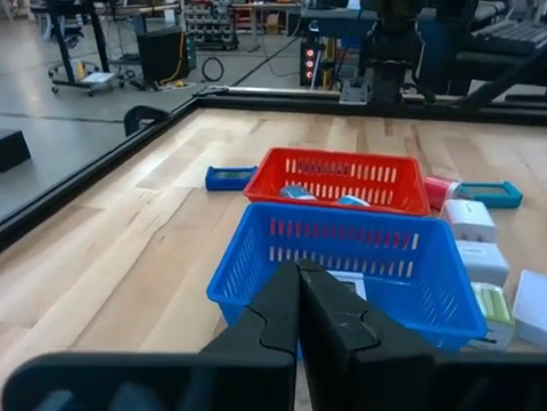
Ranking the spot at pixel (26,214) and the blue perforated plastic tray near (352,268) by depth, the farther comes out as the spot at pixel (26,214).
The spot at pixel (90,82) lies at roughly 4072 mm from the camera.
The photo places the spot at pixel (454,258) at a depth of 244 mm.
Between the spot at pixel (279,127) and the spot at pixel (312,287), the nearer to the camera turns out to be the spot at pixel (312,287).
